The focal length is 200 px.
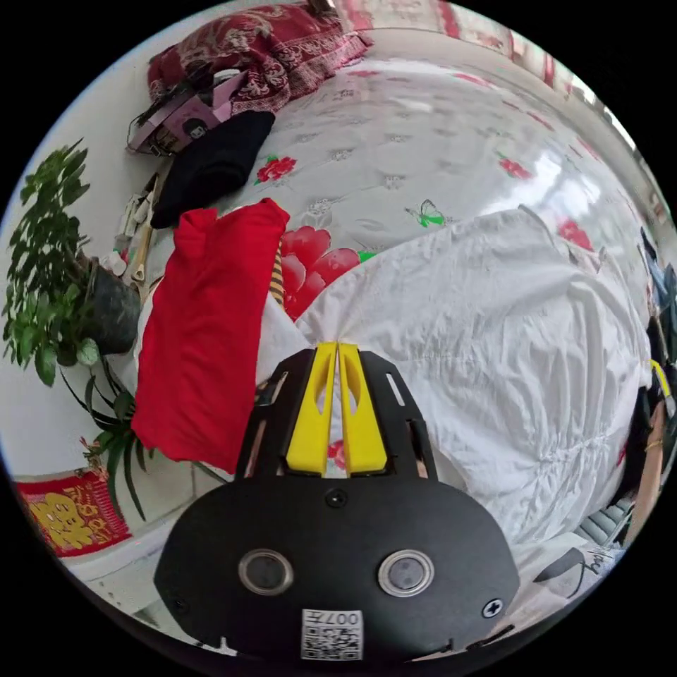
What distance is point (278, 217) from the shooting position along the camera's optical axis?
0.641ft

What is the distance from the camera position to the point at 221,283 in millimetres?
175

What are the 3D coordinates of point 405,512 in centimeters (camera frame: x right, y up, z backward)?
(1.8, -4.7, -4.2)

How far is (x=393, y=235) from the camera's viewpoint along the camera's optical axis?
0.234m

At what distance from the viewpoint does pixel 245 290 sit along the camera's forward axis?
6.88 inches

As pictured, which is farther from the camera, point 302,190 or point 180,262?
point 302,190

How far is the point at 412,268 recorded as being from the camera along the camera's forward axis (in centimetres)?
22.7

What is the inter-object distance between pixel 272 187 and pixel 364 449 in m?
0.408

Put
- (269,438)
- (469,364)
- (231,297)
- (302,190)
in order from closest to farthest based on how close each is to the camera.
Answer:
(269,438) → (231,297) → (469,364) → (302,190)

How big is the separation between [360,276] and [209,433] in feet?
0.841

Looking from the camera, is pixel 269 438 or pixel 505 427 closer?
pixel 269 438

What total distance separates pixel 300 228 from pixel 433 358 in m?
0.254

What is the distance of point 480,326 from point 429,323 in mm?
68

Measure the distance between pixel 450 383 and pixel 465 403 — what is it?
33 mm

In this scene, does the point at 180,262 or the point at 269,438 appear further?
the point at 180,262

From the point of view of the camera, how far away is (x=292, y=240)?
0.854 feet

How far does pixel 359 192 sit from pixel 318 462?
33.0 cm

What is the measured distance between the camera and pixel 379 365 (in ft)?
0.335

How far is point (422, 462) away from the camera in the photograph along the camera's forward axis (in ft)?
0.199

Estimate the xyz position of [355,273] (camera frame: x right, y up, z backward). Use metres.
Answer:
(0.019, 0.088, -0.238)

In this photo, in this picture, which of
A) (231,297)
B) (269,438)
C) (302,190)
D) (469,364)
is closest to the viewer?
(269,438)

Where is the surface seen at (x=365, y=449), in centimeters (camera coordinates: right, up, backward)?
(0.9, -3.8, -6.5)

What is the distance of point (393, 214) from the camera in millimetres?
236
